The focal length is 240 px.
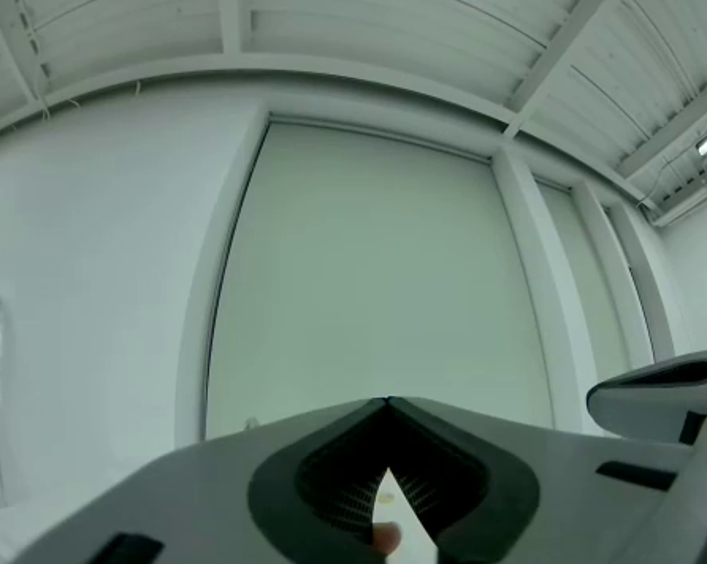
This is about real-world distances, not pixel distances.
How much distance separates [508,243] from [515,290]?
12.78 inches

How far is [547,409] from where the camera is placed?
86.4cm

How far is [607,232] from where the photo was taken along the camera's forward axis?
51.37 inches

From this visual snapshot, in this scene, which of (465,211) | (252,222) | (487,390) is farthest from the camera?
(465,211)

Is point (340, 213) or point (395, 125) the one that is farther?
point (395, 125)

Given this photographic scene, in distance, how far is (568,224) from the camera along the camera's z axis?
1.50 meters

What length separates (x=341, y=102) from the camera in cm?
119.9

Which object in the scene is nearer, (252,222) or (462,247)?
(252,222)

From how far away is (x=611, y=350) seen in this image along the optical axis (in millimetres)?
1056

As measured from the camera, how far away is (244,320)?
85.4 centimetres

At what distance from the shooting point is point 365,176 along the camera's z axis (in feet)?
4.11

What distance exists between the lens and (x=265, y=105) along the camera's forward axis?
47.30 inches

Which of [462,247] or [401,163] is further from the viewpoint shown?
[401,163]

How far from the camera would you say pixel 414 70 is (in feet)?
3.86

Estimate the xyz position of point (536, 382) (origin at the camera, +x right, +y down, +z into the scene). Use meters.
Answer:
(0.883, 0.509, 0.917)

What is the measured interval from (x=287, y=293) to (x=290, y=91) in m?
1.21

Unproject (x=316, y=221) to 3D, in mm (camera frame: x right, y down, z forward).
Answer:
(-173, -276, 1077)

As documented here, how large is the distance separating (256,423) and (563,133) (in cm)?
266.0

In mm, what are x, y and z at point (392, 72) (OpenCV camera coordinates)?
(184, -1230, 1114)

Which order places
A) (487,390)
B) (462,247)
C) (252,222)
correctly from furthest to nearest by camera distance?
(462,247) > (252,222) > (487,390)

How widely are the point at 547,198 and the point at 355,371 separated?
81.74 inches

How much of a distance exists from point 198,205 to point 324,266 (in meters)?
0.55

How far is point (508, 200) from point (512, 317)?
2.812 ft
